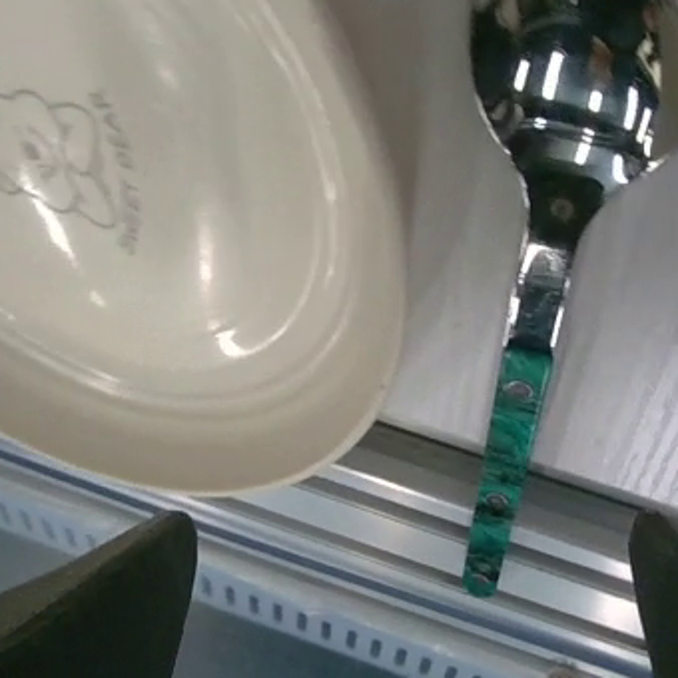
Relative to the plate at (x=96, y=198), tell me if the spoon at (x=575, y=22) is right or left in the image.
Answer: right
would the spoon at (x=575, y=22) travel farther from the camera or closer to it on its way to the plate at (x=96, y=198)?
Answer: farther
